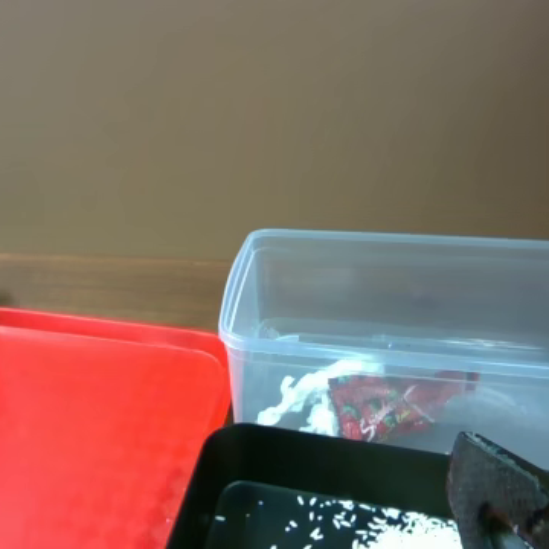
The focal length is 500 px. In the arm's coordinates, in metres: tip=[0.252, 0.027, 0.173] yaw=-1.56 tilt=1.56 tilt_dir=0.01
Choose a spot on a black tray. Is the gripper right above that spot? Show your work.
Black tray: pixel (383, 475)
Where the gripper would land: below the picture
Offset right in the picture ~ 0.100 m
Offset up in the picture ~ 0.144 m
Picture right, in the arm's axes = (cos(yaw), sin(yaw)) = (cos(-1.56), sin(-1.56)) = (0.011, -1.000)
Picture up, in the arm's axes = (-sin(yaw), cos(yaw)) = (1.000, 0.011)
Move = offset right * picture right + offset up * picture up = 0.100 * (0.011, -1.000) + 0.144 * (1.000, 0.011) = (0.145, -0.098) m
Goal = tip + move = (0.252, 0.027) + (0.145, -0.098) = (0.397, -0.071) m
Length of the move = sqrt(0.145**2 + (-0.098)**2) = 0.175 m
Lined up (within 0.02 m)? 0.175 >= 0.02, so no
